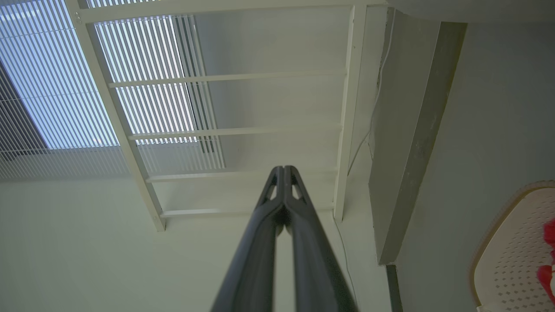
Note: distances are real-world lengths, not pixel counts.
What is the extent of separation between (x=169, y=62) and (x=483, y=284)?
40.13 inches

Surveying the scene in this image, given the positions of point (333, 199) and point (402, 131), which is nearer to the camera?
point (402, 131)

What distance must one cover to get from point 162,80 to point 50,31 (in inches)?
24.72

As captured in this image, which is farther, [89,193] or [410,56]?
[89,193]

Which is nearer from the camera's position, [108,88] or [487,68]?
[487,68]

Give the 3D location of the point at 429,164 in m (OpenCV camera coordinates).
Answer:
(0.492, 0.030, 0.674)

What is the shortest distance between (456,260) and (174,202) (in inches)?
43.12

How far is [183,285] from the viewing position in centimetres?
90.5

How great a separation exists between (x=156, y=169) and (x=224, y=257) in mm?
534

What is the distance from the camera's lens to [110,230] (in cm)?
101.4

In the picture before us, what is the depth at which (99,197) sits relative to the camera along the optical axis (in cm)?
108.4

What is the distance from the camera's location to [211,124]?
87.3 cm

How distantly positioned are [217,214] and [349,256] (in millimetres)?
628

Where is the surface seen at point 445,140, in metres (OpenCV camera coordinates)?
(0.485, -0.042, 0.598)

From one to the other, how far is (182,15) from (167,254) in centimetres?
97.1

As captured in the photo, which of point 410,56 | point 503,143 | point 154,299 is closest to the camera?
point 503,143

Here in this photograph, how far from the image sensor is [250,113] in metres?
1.005

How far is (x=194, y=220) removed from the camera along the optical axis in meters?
1.009

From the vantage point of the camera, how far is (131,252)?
970 mm

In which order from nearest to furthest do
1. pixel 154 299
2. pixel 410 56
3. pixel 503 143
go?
pixel 503 143, pixel 410 56, pixel 154 299

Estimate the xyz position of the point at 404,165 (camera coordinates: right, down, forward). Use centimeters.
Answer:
(42.4, 3.4, 69.7)

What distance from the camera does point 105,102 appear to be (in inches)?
28.38

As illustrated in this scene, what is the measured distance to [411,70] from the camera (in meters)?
0.627
